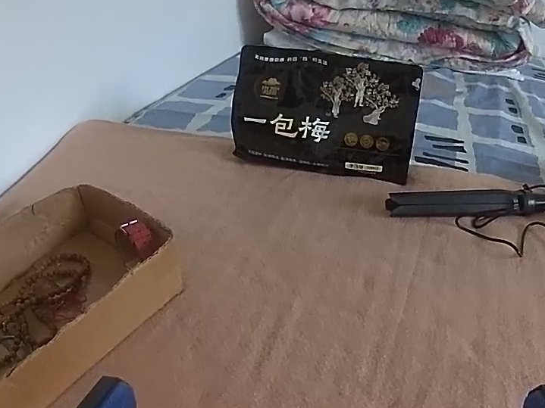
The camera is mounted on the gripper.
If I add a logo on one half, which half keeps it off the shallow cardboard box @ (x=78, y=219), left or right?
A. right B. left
A
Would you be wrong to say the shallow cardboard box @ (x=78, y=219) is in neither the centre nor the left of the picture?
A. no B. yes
B
